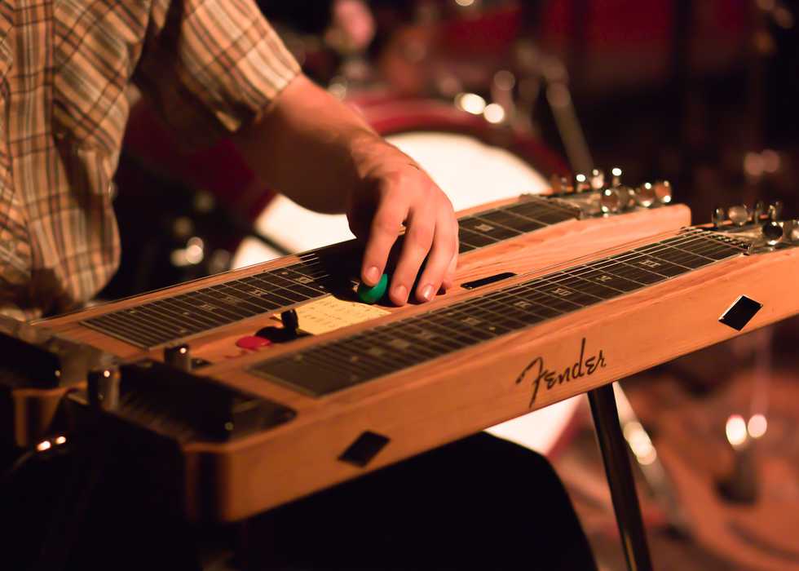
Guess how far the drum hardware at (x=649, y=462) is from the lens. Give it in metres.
Measured from the camera, the drum hardware at (x=649, y=462) is 2.116 m away.
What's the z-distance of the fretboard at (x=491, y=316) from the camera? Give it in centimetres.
The z-distance from the camera to the fretboard at (x=491, y=316) is 129.7 cm.
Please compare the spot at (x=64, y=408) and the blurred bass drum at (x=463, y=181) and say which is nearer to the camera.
In the depth comparison of the spot at (x=64, y=408) and the blurred bass drum at (x=463, y=181), the closer one is the spot at (x=64, y=408).
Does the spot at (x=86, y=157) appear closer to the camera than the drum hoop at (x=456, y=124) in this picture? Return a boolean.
true
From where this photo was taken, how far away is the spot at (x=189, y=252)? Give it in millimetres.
The camera is separated from the spot at (x=189, y=252) by 2032 mm.
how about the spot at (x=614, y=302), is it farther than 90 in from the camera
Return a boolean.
false
